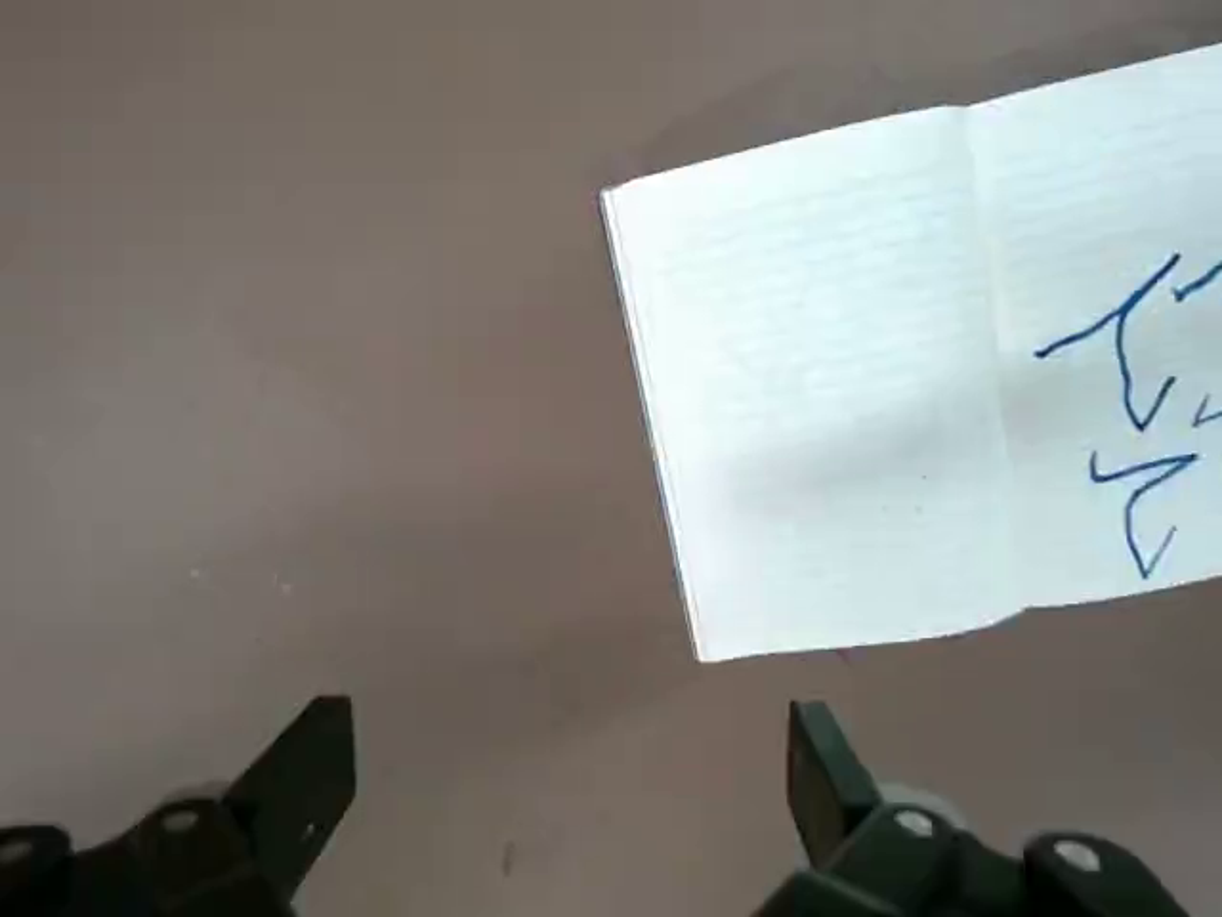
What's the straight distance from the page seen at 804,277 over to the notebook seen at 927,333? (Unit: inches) Approx. 2.2 in.
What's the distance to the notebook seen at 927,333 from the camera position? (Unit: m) Approx. 0.300 m.
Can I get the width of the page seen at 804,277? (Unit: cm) Approx. 14.5 cm.
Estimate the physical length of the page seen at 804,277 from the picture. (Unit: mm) Approx. 214 mm.
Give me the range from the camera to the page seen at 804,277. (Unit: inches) Approx. 11.7 in.
